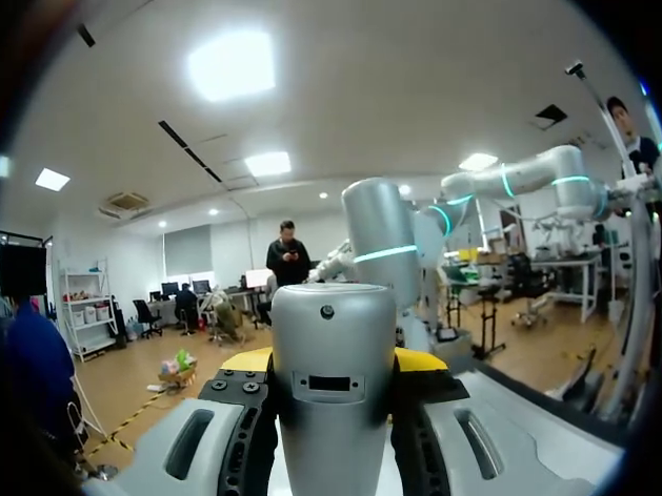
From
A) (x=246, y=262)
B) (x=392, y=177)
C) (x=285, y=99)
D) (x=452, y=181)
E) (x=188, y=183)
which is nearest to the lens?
(x=452, y=181)

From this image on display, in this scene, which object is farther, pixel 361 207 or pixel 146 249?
pixel 146 249

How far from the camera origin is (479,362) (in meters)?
0.473

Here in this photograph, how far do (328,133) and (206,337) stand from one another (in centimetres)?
405.4

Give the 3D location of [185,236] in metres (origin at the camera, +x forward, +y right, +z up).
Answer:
(4.531, -3.484, 0.290)

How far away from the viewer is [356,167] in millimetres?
3558

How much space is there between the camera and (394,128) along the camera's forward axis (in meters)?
2.421

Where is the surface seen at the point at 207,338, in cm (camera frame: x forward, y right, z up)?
(345.8, -231.6, -167.5)

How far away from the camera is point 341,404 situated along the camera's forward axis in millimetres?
65

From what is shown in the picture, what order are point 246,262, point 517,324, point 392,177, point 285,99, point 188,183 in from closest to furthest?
point 285,99
point 517,324
point 188,183
point 392,177
point 246,262

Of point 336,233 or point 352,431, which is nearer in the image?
point 352,431

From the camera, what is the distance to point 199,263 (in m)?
4.488

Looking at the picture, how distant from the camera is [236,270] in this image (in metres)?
4.594

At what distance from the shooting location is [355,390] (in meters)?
0.067

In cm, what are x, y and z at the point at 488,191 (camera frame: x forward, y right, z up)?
(51.5, 45.6, 16.9)

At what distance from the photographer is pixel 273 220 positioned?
4773 mm

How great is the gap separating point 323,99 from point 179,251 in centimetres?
469.2

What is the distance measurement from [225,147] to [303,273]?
1.888 meters

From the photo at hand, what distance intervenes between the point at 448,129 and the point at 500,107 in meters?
0.833

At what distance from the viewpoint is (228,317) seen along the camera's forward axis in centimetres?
309.0

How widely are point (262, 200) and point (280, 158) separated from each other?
4.866 feet

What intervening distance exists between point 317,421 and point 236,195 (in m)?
4.114
